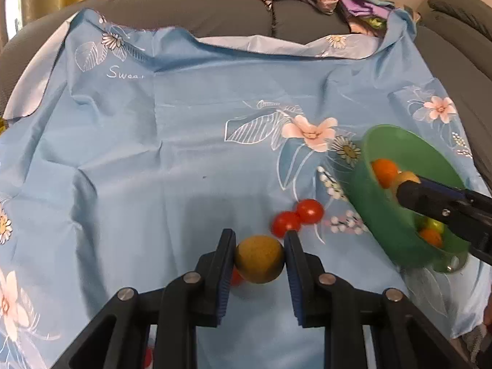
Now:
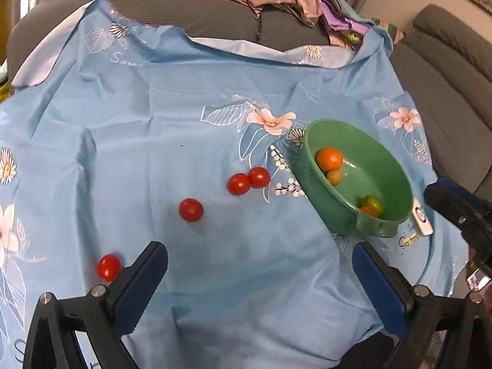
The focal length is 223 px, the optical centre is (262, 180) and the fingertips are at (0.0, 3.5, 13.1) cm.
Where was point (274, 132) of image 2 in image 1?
[318, 147]
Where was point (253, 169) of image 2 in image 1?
[301, 202]
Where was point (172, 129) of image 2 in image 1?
[189, 157]
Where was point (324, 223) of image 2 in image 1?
[395, 266]
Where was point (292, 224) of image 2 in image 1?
[360, 274]
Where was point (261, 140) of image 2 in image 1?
[305, 161]
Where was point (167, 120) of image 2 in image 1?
[181, 145]
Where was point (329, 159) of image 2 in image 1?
[387, 175]
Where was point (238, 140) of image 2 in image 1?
[274, 162]
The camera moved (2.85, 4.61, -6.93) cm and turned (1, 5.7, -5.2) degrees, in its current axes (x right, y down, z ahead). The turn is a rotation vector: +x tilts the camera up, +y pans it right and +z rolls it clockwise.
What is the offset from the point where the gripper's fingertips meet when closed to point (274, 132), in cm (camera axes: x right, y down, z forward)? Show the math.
Match in image 1: (318, 147)
Lens distortion: small
Without the rotation = (318, 147) rotated by (-1, -5.7, 5.2) degrees = (297, 156)
Disparity in y = 156 − 132 = 24 px
Pixels from centre = 156 − 180 = -24 px
Depth = (focal length × move down − pixels from centre × move ahead) / disparity = (223 × 4.61 − (-24) × (-6.93)) / 24 = (1028.03 − 166.32) / 24 = 861.71 / 24 = 35.9 cm
Right of the camera ≈ 1.8 cm
Down from the camera ≈ -8.0 cm
Offset = (right, down, depth) − fingertips = (1.8, -8.0, 35.9) − (0.0, 3.5, 13.1) = (1.8, -11.5, 22.8) cm
Would the fingertips close on that exact spot? no
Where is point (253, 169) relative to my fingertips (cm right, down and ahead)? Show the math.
Match in image 1: (301, 202)
Lens distortion: small
Without the rotation = (301, 202) rotated by (-1, -5.7, 5.2) degrees = (276, 208)
Disparity in y = 208 − 169 = 39 px
Pixels from centre = 208 − 180 = 28 px
Depth = (focal length × move down − pixels from centre × move ahead) / disparity = (223 × 4.61 − 28 × (-6.93)) / 39 = (1028.03 − (-194.04)) / 39 = 1222.07 / 39 = 31.3 cm
Right of the camera = (x − centre x) × depth / focal length = (253 − 262) × 31.3 / 223 = -1.3 cm
Down from the camera = (y − centre y) × depth / focal length = (169 − 180) × 31.3 / 223 = -1.5 cm
Offset = (right, down, depth) − fingertips = (-1.3, -1.5, 31.3) − (0.0, 3.5, 13.1) = (-1.3, -5.0, 18.2) cm
Would the fingertips close on that exact spot? no
